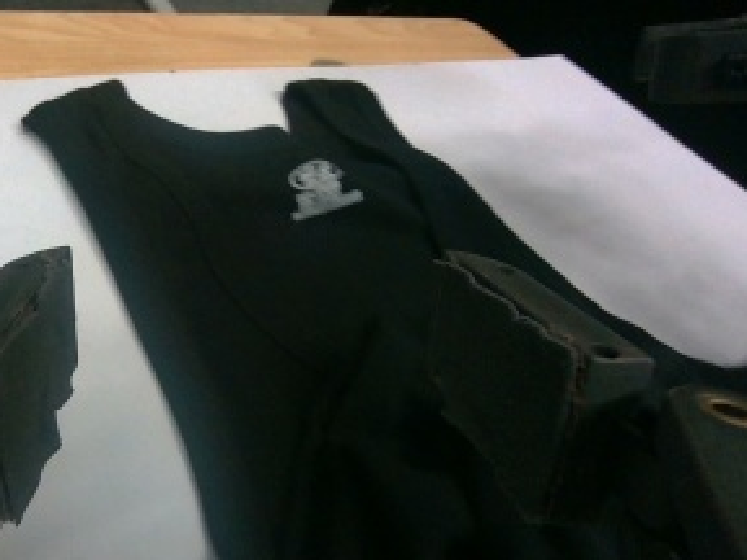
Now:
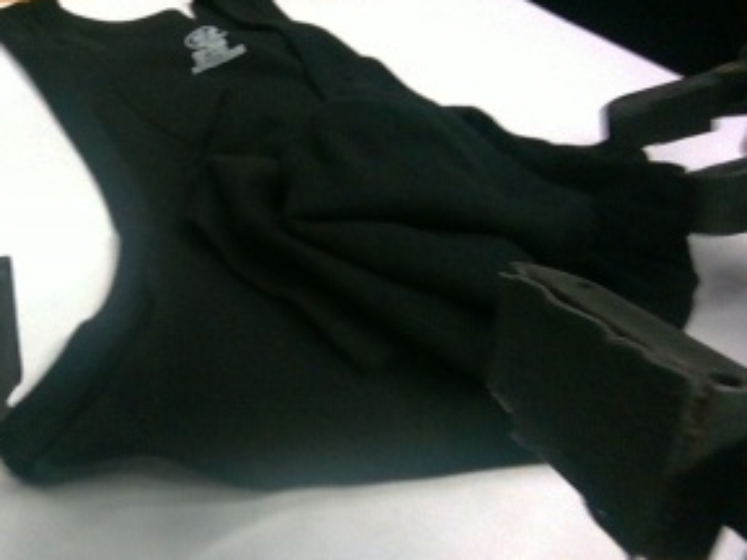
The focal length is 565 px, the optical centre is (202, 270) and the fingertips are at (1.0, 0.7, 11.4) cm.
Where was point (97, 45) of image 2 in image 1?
[174, 167]
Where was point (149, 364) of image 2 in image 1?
out of view
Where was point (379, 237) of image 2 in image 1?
out of view
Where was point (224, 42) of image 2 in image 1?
[337, 185]
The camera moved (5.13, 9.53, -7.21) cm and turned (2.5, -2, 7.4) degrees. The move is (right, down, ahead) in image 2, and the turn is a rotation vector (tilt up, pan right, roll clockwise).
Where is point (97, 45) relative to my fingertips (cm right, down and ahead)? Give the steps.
Match in image 1: (174, 167)
Lens distortion: small
With the camera's turn undone = (174, 167) rotated by (-2.5, 2, -7.4) degrees = (182, 196)
Parallax in y = 196 - 45 = 151 px
Pixels from centre = 196 - 270 = -74 px
Depth = (focal length * move down - pixels from centre * move ahead) / parallax = (565 * 9.53 - (-74) * (-7.21)) / 151 = (5384.45 - 533.54) / 151 = 4850.91 / 151 = 32.1 cm
Right of the camera = (x - centre x) * depth / focal length = (97 - 202) * 32.1 / 565 = -6.0 cm
Down from the camera = (y - centre y) * depth / focal length = (45 - 270) * 32.1 / 565 = -12.8 cm
From the fingertips = (right, down, depth) - fingertips = (-6.0, -12.8, 32.1) - (1.0, 0.7, 11.4) = (-7.0, -13.5, 20.7) cm
If I closed now, would that point be between the fingertips? no
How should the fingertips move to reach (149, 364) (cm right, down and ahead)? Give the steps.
Match in image 1: out of view, so can't triangulate
Estimated depth ~ 17.8 cm
Right of the camera = (x - centre x) * depth / focal length = (149 - 202) * 17.8 / 565 = -1.7 cm
Down from the camera = (y - centre y) * depth / focal length = (364 - 270) * 17.8 / 565 = 3.0 cm
From the fingertips = (right, down, depth) - fingertips = (-1.7, 3.0, 17.8) - (1.0, 0.7, 11.4) = (-2.7, 2.3, 6.4) cm
If I closed now, would that point be between the fingertips? no
